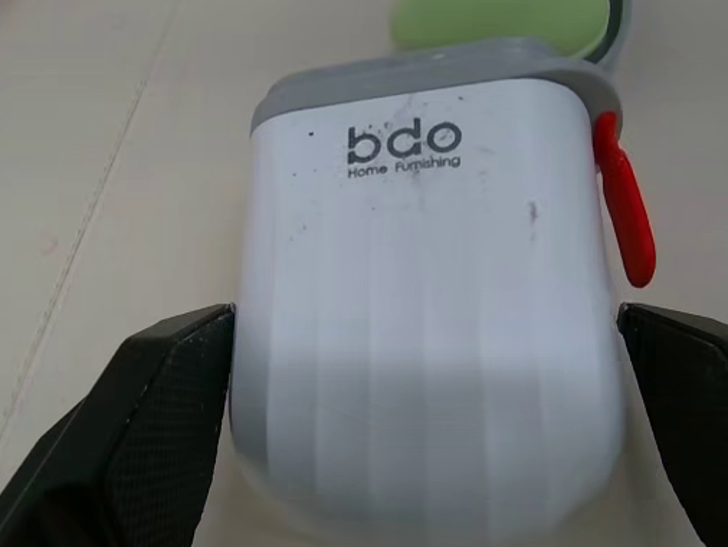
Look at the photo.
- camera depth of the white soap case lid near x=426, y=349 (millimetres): 81
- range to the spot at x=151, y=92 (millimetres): 177
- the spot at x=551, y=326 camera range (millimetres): 78
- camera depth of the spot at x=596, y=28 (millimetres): 125
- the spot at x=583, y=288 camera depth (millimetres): 81
